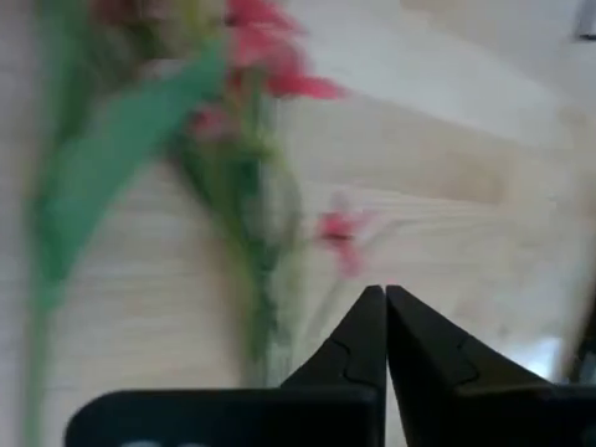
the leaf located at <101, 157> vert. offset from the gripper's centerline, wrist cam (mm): up 31
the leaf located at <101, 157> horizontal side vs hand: left
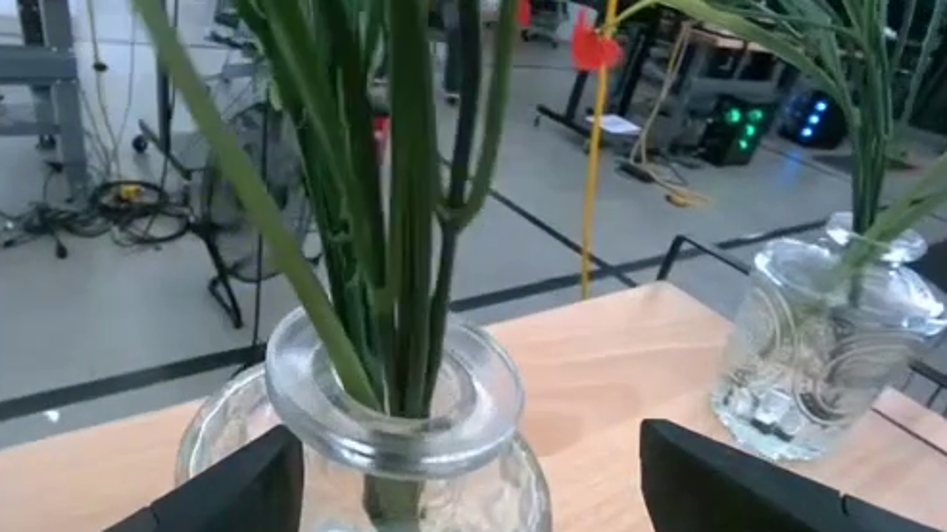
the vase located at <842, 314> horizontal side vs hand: right
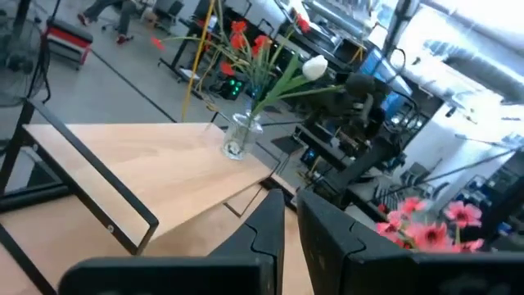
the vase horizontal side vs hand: left
